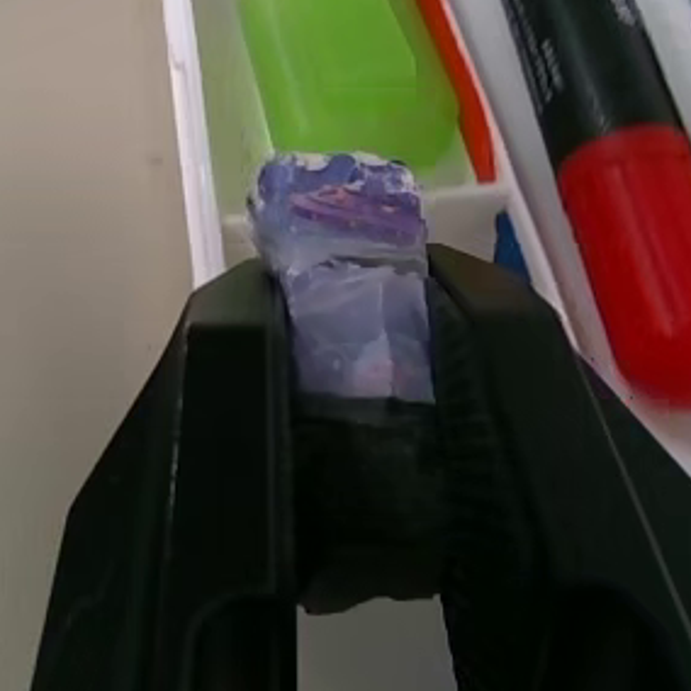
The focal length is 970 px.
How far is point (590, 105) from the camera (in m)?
0.140
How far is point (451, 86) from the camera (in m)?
0.146
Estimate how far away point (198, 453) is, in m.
0.064
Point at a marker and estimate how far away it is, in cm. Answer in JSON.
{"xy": [660, 266], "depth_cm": 12.6}
